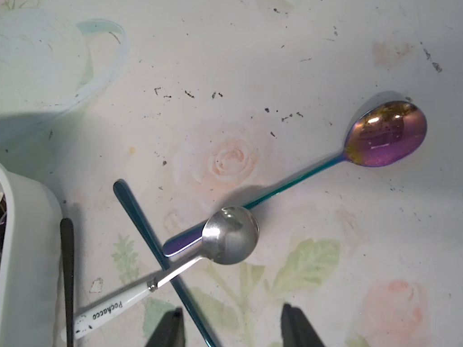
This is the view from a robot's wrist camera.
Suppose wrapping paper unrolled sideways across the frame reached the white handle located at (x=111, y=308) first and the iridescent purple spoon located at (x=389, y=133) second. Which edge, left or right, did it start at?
left

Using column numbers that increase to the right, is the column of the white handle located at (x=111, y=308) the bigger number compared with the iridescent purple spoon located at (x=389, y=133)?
no

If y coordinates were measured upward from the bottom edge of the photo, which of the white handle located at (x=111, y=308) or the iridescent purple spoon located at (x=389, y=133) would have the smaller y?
the white handle

